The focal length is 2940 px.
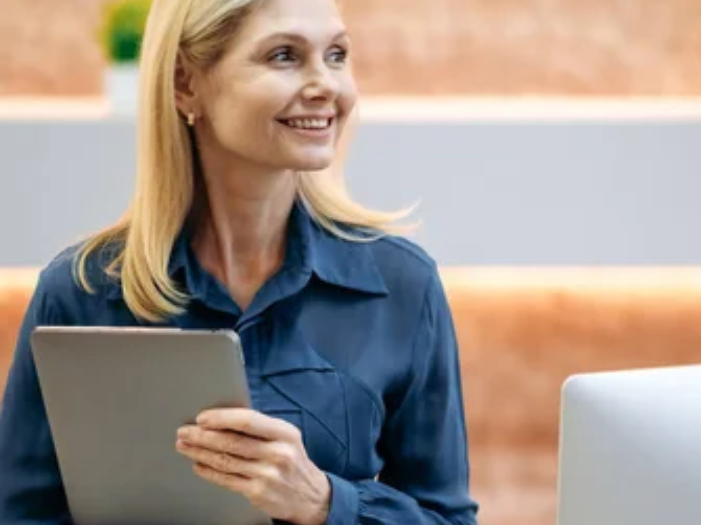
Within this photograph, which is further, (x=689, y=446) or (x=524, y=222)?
(x=524, y=222)

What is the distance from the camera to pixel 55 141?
15.6ft

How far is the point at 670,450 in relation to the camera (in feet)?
8.65

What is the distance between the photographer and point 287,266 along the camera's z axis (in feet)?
9.63

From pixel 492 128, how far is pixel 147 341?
235 cm

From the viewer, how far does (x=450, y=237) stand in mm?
4835

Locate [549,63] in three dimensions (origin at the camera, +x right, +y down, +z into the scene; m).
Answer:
(0.36, -0.36, 5.33)

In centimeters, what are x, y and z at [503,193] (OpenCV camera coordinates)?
(25, -11, 482)

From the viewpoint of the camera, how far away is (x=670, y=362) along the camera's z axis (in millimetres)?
5526

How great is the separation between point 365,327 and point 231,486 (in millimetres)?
428

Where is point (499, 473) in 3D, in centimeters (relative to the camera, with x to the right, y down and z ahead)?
(29, 41, 565)

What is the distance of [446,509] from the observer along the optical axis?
9.87 ft

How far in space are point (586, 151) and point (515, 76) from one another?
565 millimetres

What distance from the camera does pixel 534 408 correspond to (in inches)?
219

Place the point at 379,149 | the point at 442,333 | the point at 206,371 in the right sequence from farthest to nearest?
the point at 379,149
the point at 442,333
the point at 206,371

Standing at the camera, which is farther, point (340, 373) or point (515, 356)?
point (515, 356)

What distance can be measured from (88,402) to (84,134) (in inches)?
86.7

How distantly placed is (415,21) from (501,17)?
0.51ft

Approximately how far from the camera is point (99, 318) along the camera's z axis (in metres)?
2.88

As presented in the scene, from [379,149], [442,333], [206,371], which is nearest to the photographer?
[206,371]

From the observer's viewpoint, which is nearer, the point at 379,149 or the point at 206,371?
the point at 206,371

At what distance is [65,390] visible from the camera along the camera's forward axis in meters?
2.59

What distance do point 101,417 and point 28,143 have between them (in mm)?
2215
